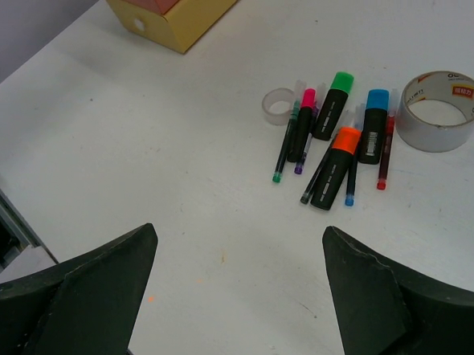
[request] What is the separation between the fingertips and the blue-capped marker at [376, 112]?
Options: 17.9cm | 31.2cm
[reply] 31.2cm
[request] What is the separation between the fingertips and the grey tape roll at [455, 88]?
Options: 36.0cm | 73.4cm
[reply] 36.0cm
[request] What is the separation between the fingertips and the red pen?
Options: 20.3cm | 35.1cm
[reply] 35.1cm
